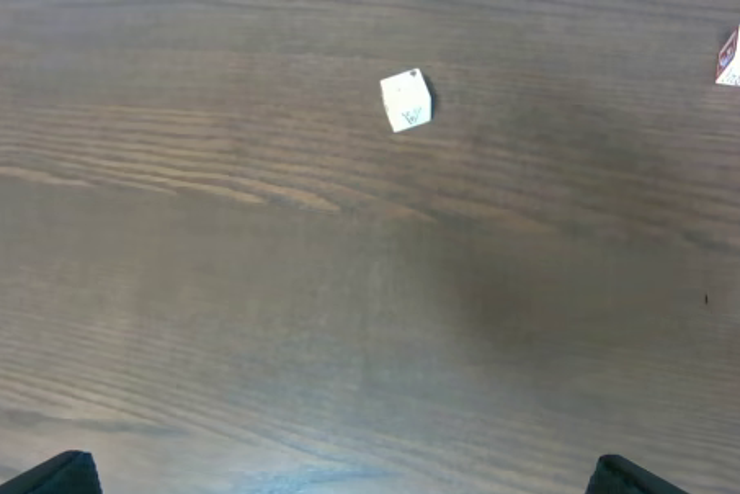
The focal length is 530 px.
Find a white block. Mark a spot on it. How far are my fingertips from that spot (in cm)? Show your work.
Where the fingertips would meet: pixel (332, 482), depth ≈ 9.5 cm
White block: pixel (404, 89), depth ≈ 39.4 cm
Forward = object depth − fingertip depth = 39.4 − 9.5 = 29.9 cm
Right of the fingertips ≈ 5.0 cm
Down from the fingertips ≈ -18.6 cm
Total distance = √(forward² + right² + down²) = √(29.9² + 5.0² + (-18.6)²) = 35.6 cm
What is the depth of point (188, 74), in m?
0.469
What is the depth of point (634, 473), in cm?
8.3
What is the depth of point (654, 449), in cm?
32.8
